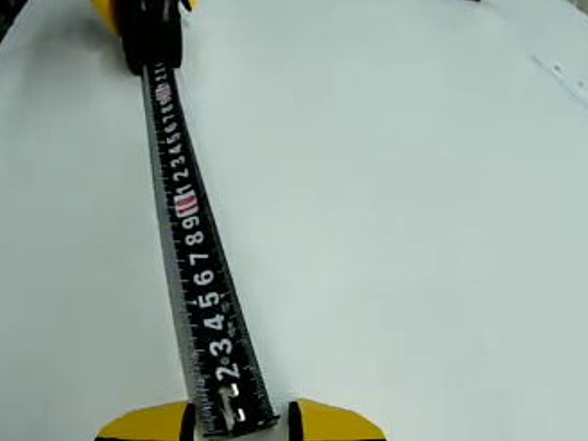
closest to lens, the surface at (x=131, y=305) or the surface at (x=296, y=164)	the surface at (x=131, y=305)
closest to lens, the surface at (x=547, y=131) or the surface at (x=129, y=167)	the surface at (x=129, y=167)
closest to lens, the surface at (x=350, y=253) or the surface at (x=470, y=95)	the surface at (x=350, y=253)
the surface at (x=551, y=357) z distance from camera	15 cm
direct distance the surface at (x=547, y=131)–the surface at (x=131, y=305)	32 cm
